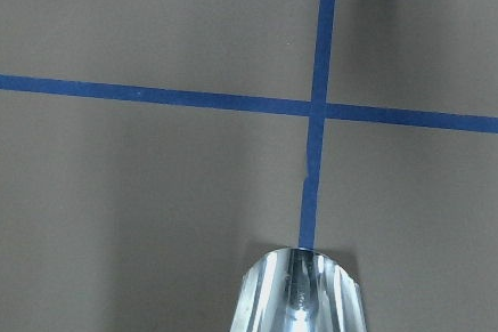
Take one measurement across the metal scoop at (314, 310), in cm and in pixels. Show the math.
Actual size ≈ 7.8 cm
Edge pixels: (236, 310), (362, 310)
Size in the image = 362 - 236 = 126 px
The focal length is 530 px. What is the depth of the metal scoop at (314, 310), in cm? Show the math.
Depth = focal length · actual size / size in the image = 530 · 7.8 / 126 = 32.8 cm
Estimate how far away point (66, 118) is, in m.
0.356
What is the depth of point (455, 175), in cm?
33.8
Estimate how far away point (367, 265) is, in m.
0.339
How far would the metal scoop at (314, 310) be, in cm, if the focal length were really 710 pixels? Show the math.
Depth = focal length · actual size / size in the image = 710 · 7.8 / 126 = 44.0 cm
